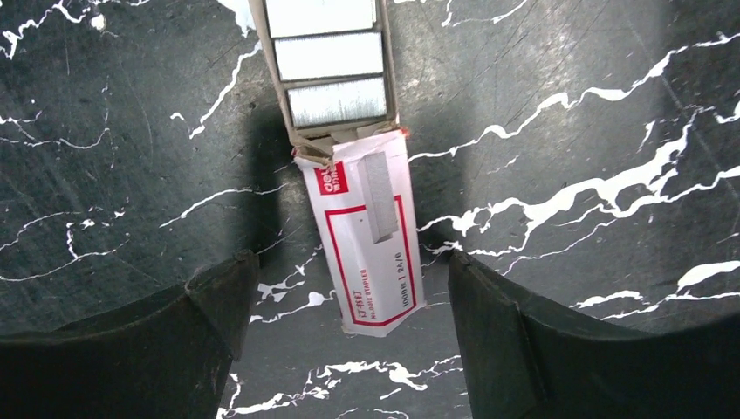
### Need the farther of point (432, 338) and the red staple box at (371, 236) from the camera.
point (432, 338)

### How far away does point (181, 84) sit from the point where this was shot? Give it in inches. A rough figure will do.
approx. 5 in

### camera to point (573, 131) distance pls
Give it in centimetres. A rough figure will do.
approx. 14 cm

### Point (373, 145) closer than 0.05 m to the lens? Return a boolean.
false

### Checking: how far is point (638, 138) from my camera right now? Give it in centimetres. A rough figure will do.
approx. 14 cm

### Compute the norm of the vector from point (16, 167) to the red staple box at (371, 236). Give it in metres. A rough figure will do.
approx. 0.13 m

